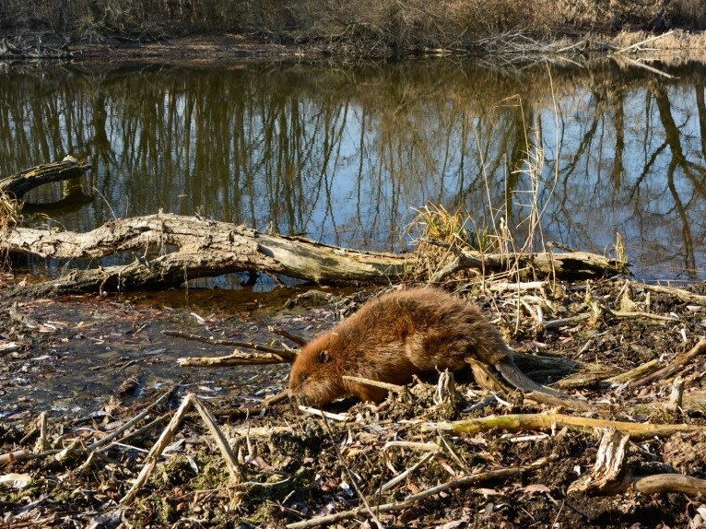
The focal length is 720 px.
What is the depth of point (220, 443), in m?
3.000
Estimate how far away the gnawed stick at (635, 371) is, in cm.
412.1
